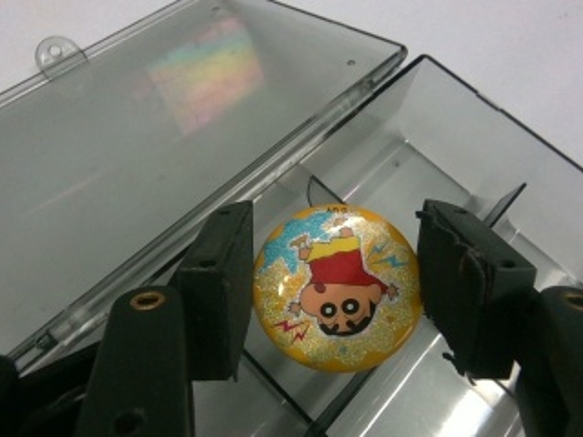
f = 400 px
Question: In this image, which is closer: the spot at pixel (x=40, y=297) or the spot at pixel (x=190, y=182)?
Answer: The spot at pixel (x=40, y=297), by the look of it.

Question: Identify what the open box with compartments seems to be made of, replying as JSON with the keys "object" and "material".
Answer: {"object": "box", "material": "clear plastic"}

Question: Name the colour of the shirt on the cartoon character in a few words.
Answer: Red

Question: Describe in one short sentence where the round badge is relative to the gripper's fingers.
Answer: The round badge is between the two gripper fingers.

Question: which is nearer, the round yellow glitter badge @ (x=337, y=290) or the open lid @ (x=97, y=137)
Answer: Looks like the round yellow glitter badge.

